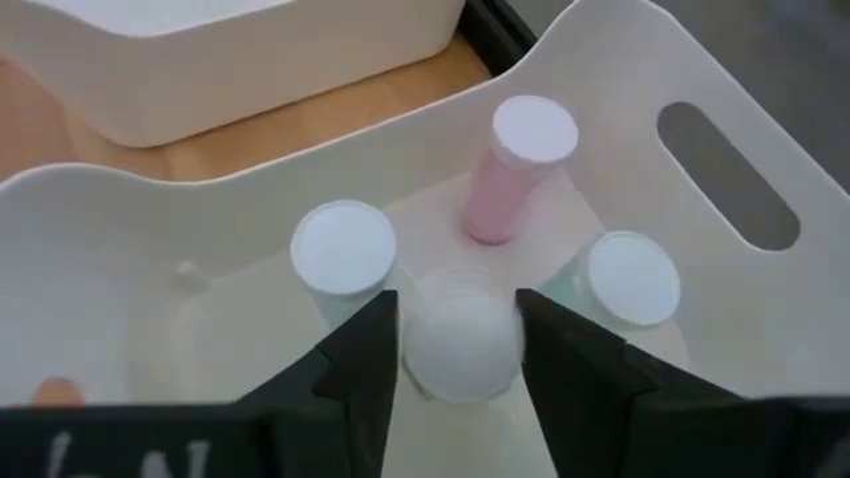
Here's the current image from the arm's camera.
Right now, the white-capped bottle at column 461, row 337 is 15 mm from the gripper tips.
